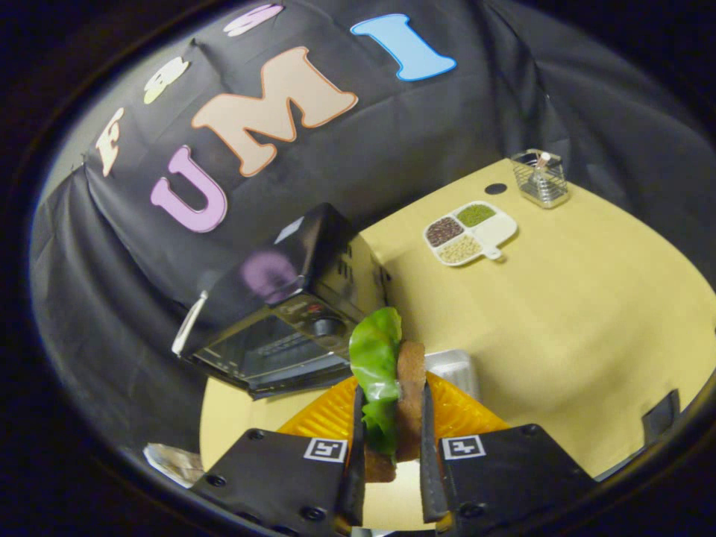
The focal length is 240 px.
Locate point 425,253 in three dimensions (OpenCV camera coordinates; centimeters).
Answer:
(12.4, -3.3, 43.9)

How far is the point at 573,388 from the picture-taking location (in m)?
0.15

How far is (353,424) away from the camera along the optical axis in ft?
0.27

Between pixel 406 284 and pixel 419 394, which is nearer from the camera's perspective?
pixel 419 394

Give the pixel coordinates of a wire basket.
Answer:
[540,179]

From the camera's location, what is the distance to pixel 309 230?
1.013 ft

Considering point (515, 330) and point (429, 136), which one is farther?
point (429, 136)

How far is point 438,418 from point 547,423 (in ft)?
0.66

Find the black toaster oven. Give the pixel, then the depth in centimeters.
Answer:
[283,313], 22.3 centimeters

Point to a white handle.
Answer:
(189, 325)

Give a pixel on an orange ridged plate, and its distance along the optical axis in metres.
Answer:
(462,419), 0.075 metres

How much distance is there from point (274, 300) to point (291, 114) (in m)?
0.56

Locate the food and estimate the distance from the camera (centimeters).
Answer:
(388, 373), 10.7 centimeters

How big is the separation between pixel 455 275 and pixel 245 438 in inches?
14.22

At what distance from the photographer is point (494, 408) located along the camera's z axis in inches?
7.59

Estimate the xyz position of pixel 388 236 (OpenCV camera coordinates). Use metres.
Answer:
(0.067, -0.085, 0.547)

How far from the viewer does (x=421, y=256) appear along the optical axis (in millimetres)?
437

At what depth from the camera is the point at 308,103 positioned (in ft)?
1.53

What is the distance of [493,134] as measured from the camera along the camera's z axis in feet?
1.63

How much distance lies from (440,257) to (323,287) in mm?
242

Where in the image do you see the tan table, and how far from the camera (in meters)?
(567, 321), 0.202 meters

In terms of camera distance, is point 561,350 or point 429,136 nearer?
point 561,350

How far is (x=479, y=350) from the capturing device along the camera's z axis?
0.25m
